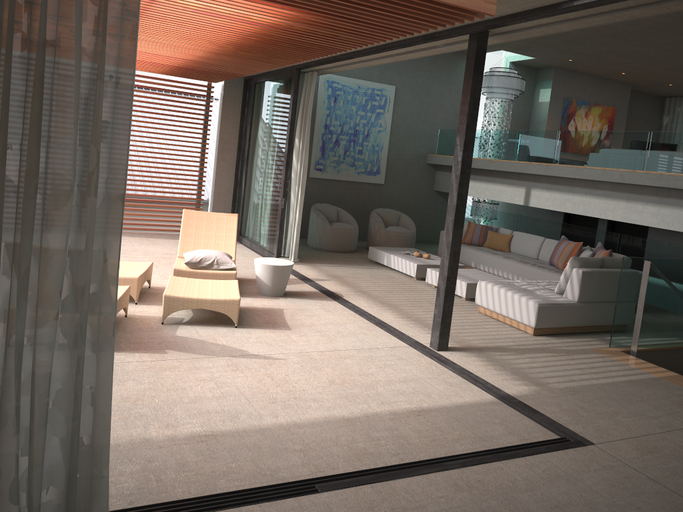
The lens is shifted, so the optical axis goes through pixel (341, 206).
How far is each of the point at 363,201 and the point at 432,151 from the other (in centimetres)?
199

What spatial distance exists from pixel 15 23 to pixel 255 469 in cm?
241

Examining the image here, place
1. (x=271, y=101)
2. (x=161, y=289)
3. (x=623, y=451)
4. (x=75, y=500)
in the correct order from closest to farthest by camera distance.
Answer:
1. (x=75, y=500)
2. (x=623, y=451)
3. (x=161, y=289)
4. (x=271, y=101)

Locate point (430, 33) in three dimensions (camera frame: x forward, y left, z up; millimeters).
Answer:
(5611, -848, 1653)

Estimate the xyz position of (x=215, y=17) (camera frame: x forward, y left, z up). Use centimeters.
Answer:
(507, 108, 163)

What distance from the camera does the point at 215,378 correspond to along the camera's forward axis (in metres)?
4.30

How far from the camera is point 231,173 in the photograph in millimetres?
10943

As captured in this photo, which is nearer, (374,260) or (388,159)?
(374,260)

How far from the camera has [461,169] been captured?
5326 millimetres

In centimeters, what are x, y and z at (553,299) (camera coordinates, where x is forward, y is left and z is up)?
(652, -234, -103)

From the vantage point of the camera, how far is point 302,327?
5796 mm

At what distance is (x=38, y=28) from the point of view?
2008 millimetres

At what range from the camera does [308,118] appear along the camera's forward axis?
8910mm

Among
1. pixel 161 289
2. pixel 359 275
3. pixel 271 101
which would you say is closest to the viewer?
pixel 161 289

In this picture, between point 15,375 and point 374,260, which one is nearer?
point 15,375

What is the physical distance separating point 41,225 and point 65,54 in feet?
2.08

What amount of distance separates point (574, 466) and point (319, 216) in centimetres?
739

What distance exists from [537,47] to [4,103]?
11.4 metres

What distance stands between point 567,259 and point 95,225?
25.0 feet

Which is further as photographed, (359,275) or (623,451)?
(359,275)

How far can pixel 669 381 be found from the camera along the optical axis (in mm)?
5339

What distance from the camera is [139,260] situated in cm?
807

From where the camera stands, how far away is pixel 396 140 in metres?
12.5
